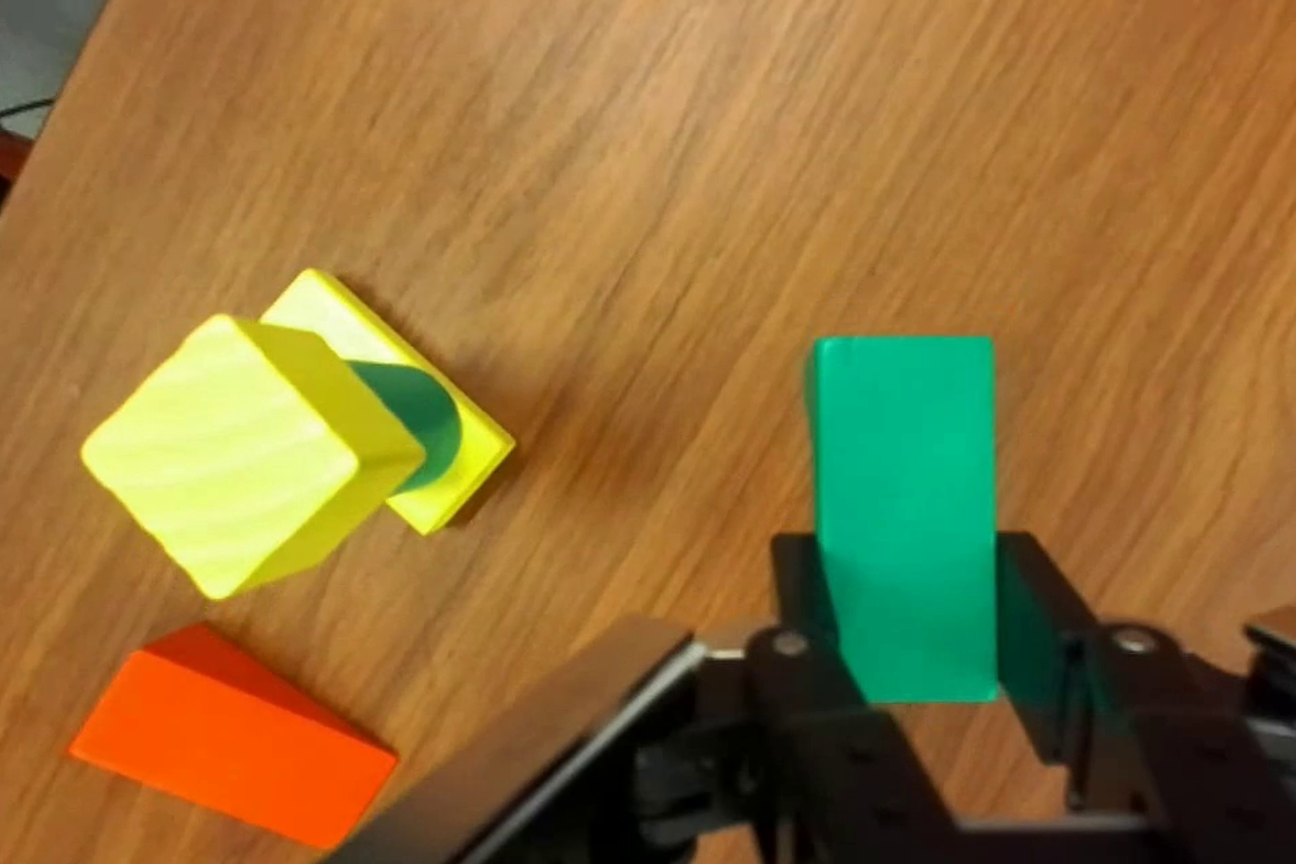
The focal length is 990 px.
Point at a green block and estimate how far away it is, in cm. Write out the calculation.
Pixel: (895, 390)
Opposite edges: (899, 338), (905, 701)
Size in pixels = √((905 - 899)² + (701 - 338)²) = 363 px
True size ≈ 5.7 cm
Distance = focal length · true size / size in pixels = 990 · 5.7 / 363 = 15.5 cm
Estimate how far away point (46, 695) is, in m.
0.245
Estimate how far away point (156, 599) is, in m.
0.242
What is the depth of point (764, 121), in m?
0.227
